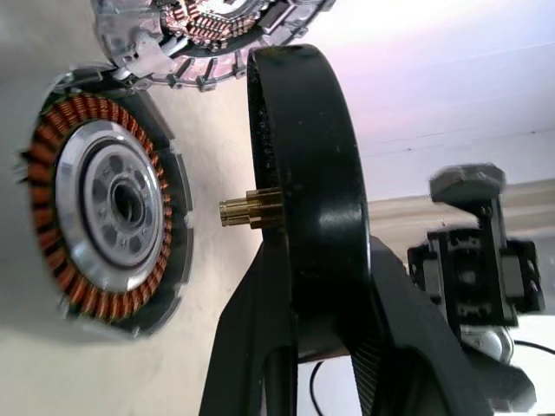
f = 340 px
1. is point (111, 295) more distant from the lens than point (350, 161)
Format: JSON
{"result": true}
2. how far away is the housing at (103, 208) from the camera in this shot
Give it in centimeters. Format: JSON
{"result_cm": 11.0}
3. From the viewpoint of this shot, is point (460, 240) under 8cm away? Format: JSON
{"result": false}
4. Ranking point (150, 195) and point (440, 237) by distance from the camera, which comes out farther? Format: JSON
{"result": "point (440, 237)"}
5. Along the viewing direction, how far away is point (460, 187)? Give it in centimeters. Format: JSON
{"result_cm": 14.5}
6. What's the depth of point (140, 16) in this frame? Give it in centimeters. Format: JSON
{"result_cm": 9.7}
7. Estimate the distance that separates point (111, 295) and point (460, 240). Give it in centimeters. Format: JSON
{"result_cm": 16.9}
